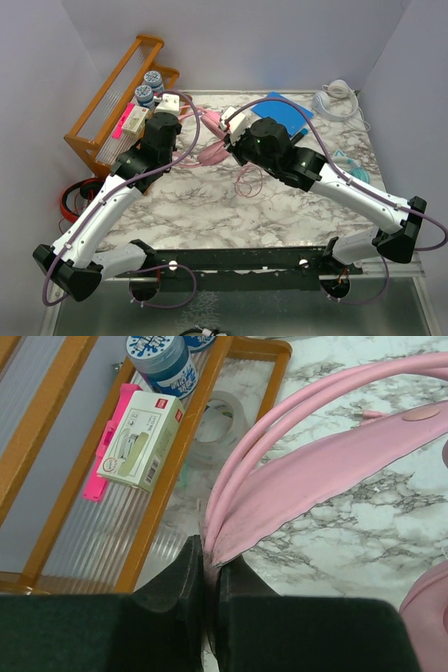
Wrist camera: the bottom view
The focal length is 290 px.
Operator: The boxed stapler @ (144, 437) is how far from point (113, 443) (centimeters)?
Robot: ~3.6 cm
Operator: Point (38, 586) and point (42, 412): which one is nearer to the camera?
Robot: point (42, 412)
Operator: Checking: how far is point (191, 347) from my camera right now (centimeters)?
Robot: ~37.6 cm
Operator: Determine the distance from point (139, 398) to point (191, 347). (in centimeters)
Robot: ~10.6 cm
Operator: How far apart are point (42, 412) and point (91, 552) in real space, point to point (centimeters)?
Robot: ~17.7 cm
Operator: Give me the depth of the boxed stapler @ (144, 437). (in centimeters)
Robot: ~31.8 cm
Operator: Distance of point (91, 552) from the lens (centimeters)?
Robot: ~34.0 cm
